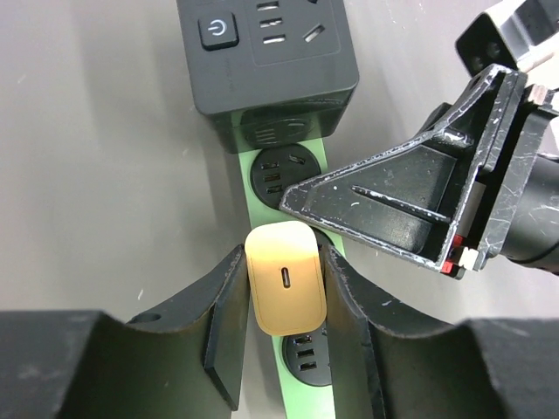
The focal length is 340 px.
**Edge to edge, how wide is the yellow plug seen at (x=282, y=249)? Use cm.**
about 2.7 cm

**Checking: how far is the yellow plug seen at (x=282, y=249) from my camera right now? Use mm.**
about 130 mm

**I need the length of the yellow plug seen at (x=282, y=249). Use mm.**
about 41 mm

